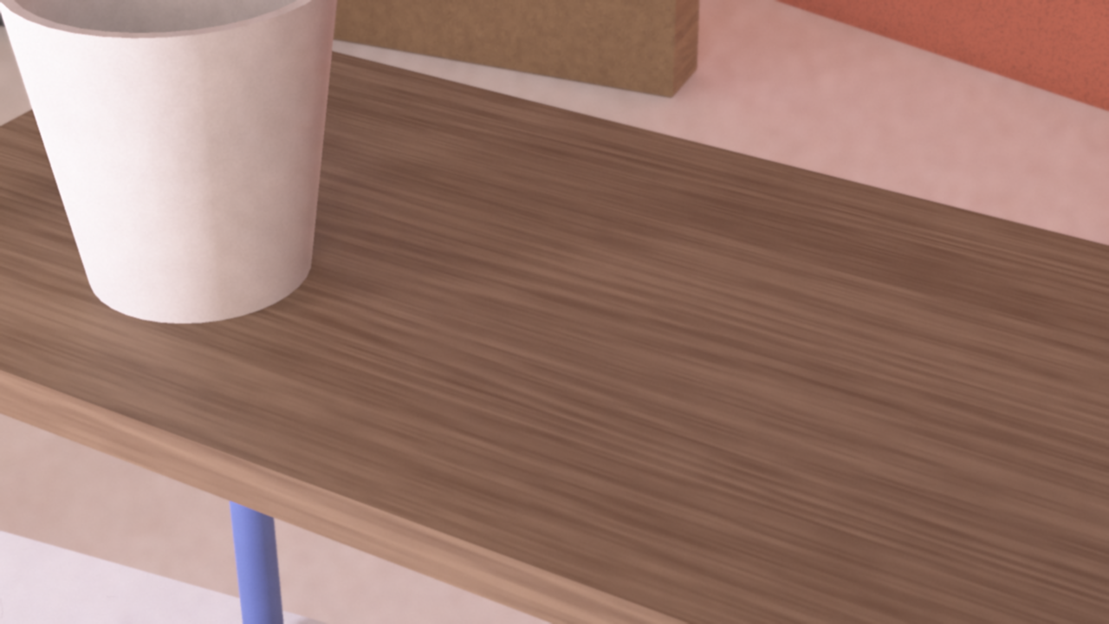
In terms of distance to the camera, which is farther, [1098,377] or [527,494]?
[1098,377]

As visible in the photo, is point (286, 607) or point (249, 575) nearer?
point (249, 575)

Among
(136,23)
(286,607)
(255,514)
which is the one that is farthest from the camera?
(286,607)

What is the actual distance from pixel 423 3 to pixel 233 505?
2.166 m

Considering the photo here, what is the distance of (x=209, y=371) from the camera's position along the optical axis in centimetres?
47.6

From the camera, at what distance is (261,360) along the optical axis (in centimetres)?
48.0

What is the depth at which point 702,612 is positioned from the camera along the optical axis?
39.9cm

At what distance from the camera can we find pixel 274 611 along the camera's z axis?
78.0 cm

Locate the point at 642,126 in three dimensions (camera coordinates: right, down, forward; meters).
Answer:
(0.118, -0.249, 2.703)

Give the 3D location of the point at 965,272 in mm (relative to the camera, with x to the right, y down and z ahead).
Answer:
(105, -10, 515)

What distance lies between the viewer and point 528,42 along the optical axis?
282.1cm

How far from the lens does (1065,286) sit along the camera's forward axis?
0.508 meters

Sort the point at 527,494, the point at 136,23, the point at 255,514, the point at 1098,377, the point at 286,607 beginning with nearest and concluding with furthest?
the point at 527,494 < the point at 1098,377 < the point at 136,23 < the point at 255,514 < the point at 286,607

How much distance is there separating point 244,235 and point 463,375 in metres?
0.063

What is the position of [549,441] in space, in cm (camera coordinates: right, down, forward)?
(-0.1, 2.9, 45.0)

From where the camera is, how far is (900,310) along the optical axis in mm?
499

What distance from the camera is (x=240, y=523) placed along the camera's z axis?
0.756 meters

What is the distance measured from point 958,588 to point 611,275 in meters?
0.143

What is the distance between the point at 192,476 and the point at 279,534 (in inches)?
59.09

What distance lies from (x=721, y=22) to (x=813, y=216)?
98.52 inches

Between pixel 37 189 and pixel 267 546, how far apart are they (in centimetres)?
24.3

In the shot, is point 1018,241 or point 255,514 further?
point 255,514

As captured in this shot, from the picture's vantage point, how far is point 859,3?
2.966 metres
